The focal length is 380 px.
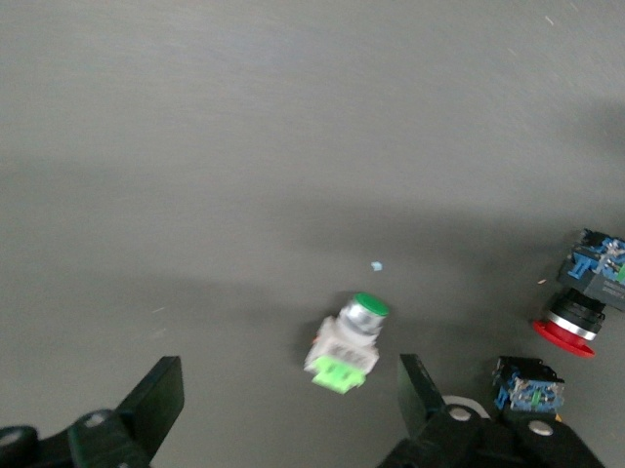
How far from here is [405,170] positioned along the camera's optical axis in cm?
24.1

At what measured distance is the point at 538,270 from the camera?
0.261 metres

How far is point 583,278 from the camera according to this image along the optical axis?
0.238m

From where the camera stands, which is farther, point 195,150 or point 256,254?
point 256,254

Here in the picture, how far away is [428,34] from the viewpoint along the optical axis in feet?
0.716

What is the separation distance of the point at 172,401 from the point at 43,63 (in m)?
0.215

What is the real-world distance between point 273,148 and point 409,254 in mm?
115

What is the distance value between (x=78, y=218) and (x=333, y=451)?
0.862ft

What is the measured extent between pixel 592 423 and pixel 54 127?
44.5cm

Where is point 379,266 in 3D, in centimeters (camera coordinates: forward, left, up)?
(26.1, -4.4, -2.0)

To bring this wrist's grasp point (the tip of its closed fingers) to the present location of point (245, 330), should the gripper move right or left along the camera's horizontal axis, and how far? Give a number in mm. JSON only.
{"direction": "left", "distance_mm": 41}

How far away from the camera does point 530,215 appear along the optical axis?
0.818 feet

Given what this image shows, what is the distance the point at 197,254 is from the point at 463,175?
184 millimetres

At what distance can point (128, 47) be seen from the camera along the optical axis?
0.221 metres

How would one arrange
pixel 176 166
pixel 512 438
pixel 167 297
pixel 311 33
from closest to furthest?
pixel 512 438, pixel 311 33, pixel 176 166, pixel 167 297

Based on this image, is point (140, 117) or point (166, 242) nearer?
point (140, 117)

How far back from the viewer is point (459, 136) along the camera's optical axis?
23.5cm

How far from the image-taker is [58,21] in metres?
0.218

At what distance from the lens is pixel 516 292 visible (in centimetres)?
26.5

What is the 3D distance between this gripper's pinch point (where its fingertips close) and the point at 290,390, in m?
0.139

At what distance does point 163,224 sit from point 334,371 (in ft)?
0.496

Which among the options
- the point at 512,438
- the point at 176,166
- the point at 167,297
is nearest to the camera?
the point at 512,438

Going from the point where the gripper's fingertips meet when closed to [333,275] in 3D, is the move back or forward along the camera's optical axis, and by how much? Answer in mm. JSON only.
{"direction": "forward", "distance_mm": 98}

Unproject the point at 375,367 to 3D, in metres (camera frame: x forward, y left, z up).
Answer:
(0.285, -0.045, -0.097)

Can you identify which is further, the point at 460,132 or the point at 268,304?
the point at 268,304

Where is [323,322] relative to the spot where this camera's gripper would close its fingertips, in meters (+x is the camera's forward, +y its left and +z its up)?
(0.108, -0.016, 0.002)

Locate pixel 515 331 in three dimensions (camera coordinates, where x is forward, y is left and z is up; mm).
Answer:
(275, -146, -69)
